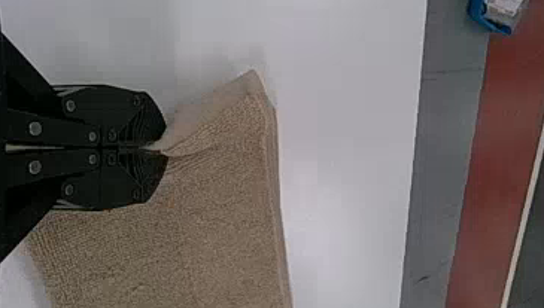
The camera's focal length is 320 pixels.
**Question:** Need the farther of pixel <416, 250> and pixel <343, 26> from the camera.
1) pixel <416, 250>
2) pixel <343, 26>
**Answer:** 1)

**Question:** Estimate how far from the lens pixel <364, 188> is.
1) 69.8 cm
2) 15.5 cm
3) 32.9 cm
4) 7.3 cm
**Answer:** 3)

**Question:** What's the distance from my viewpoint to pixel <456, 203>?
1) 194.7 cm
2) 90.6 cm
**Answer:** 1)

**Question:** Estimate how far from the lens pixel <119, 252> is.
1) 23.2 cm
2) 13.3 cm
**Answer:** 1)

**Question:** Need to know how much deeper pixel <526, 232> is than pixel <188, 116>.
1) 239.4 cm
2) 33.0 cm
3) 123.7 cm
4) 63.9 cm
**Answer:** 1)

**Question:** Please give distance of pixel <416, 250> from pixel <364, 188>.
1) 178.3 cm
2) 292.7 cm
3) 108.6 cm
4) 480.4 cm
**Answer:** 1)

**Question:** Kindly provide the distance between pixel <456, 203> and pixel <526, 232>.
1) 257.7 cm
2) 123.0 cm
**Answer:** 2)

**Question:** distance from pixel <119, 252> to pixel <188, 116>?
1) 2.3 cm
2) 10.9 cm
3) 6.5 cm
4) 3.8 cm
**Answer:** 2)

